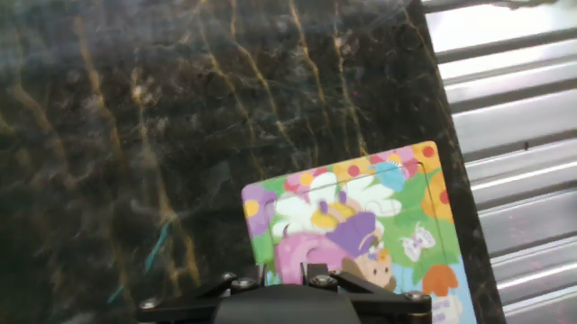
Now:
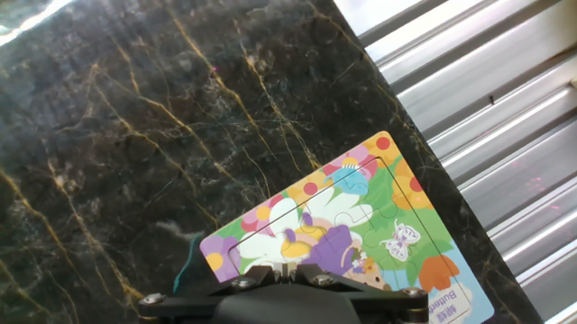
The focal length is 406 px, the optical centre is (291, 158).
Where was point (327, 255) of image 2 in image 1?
[350, 234]
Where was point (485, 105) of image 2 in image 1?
[519, 149]
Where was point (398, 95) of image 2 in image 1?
[453, 115]
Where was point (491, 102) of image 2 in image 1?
[525, 148]
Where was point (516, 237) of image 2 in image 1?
[512, 271]
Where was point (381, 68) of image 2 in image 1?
[446, 87]
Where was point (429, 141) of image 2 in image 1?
[466, 164]
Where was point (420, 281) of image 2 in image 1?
[423, 283]
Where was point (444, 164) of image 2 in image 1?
[473, 187]
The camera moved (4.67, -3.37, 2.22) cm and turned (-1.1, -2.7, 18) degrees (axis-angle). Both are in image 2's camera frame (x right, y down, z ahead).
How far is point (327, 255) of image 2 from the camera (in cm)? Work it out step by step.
Same point in image 1: (350, 234)
Lens distortion: small
Corrected for the turn = (350, 234) rotated by (1.1, 2.7, -18) degrees = (389, 202)
Disparity in x = 389 − 327 = 62 px
Pixels from centre = 389 − 291 = 98 px
Depth = (focal length × move right − pixels from centre × move ahead) / disparity = (406 × 4.67 − 98 × 2.22) / 62 = (1896.02 − 217.56) / 62 = 1678.46 / 62 = 27.1 cm
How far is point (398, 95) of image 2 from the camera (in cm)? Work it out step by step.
Same point in image 1: (453, 115)
Lens distortion: small
Corrected for the turn = (453, 115) rotated by (1.1, 2.7, -18) degrees = (453, 54)
Disparity in x = 453 − 398 = 55 px
Pixels from centre = 453 − 291 = 162 px
Depth = (focal length × move right − pixels from centre × move ahead) / disparity = (406 × 4.67 − 162 × 2.22) / 55 = (1896.02 − 359.64) / 55 = 1536.38 / 55 = 27.9 cm
